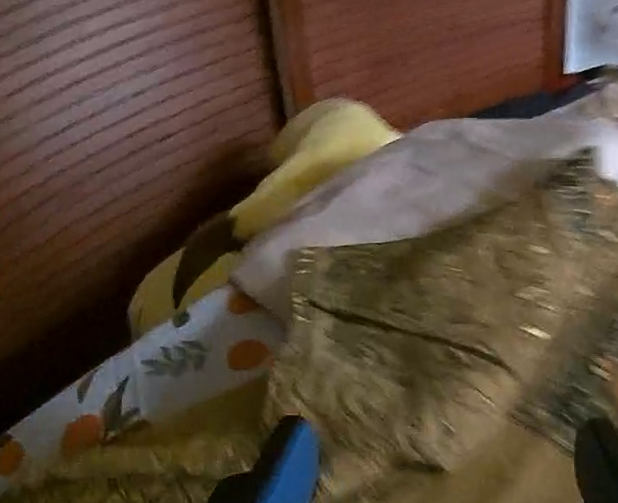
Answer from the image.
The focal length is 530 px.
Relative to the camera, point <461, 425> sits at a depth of 8.1 in.
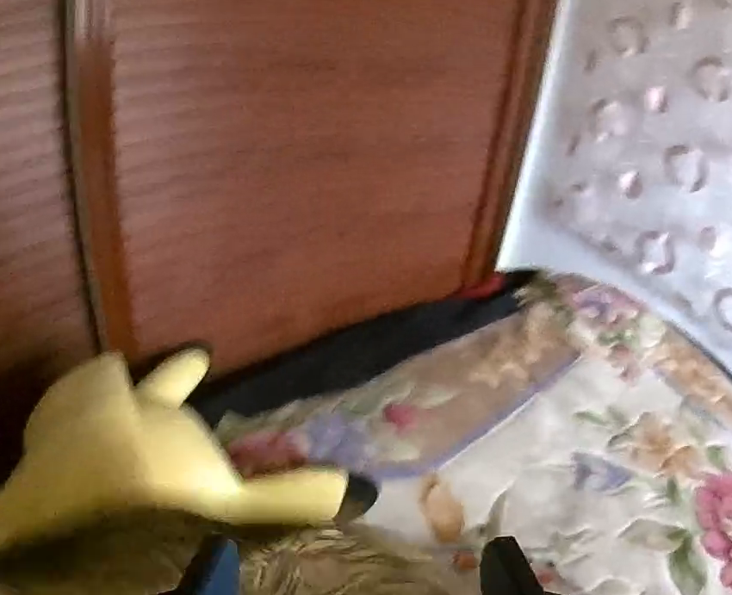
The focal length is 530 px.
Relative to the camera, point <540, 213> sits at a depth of 74.4 in.
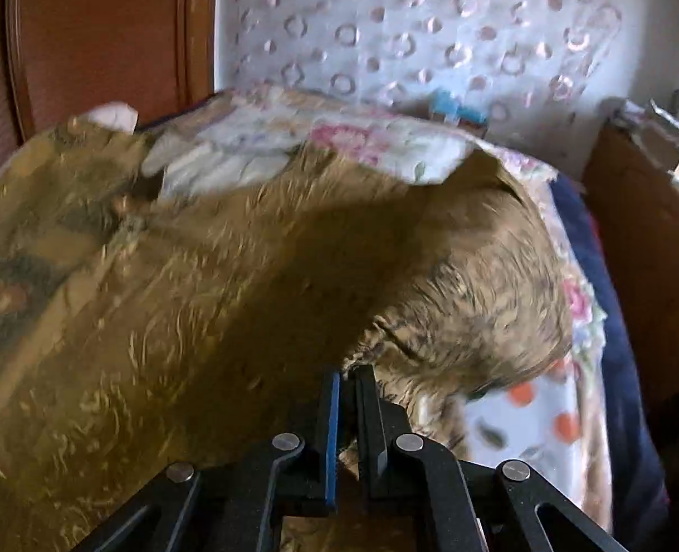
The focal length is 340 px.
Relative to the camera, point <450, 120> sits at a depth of 62.6 in.
